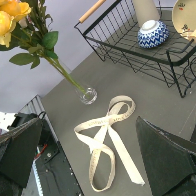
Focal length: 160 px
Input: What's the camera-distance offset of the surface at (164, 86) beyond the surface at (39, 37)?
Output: approximately 10.3 cm
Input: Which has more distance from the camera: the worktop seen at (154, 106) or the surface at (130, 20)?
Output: the surface at (130, 20)
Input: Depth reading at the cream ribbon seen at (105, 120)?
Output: approximately 51.2 cm
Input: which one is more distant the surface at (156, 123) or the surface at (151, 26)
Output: the surface at (151, 26)
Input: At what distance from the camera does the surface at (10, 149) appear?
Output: approximately 8.9 cm
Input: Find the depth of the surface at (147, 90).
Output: approximately 51.6 cm
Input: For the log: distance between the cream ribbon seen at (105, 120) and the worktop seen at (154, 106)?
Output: approximately 15.5 cm
